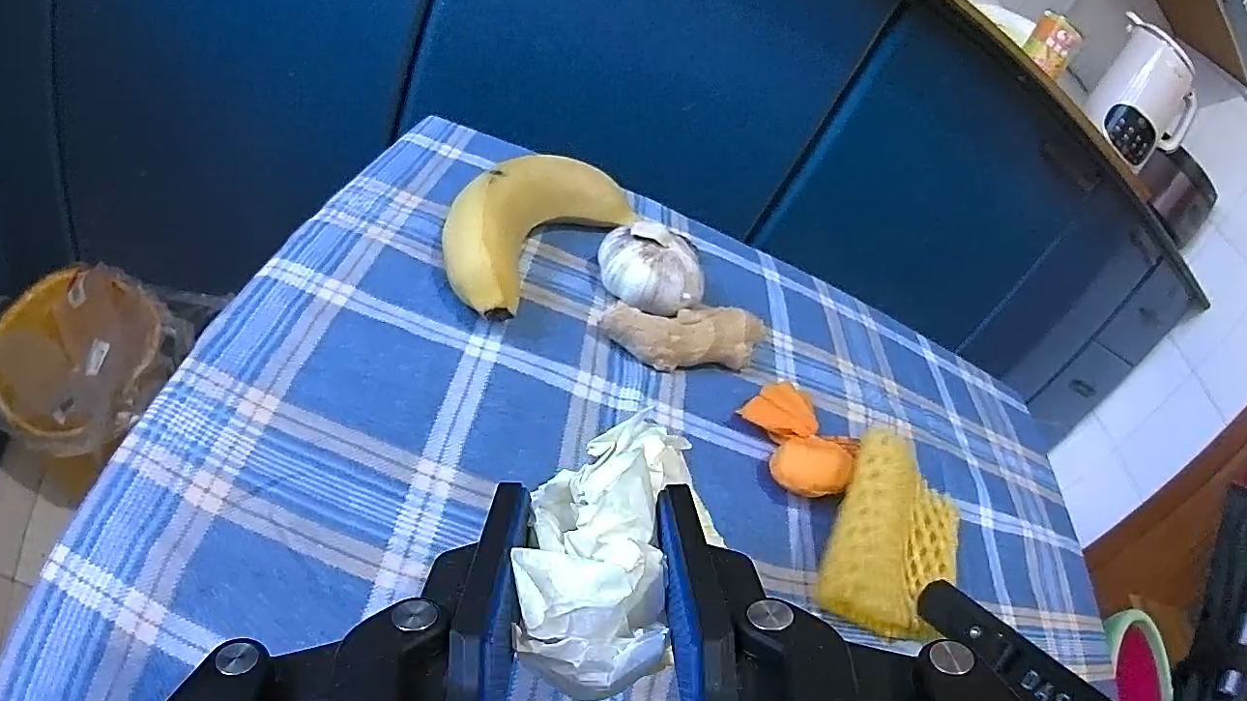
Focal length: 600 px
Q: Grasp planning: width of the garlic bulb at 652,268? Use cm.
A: My estimate is 5.0 cm.
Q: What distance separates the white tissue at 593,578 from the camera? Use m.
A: Roughly 0.096 m.
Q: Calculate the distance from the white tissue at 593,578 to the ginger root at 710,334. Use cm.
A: I'd say 20.0 cm.
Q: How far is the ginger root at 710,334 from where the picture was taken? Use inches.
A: Roughly 11.1 in from the viewpoint.
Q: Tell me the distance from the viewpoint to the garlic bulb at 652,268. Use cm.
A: Roughly 28.8 cm.
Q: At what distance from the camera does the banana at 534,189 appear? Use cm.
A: That's 29.4 cm.
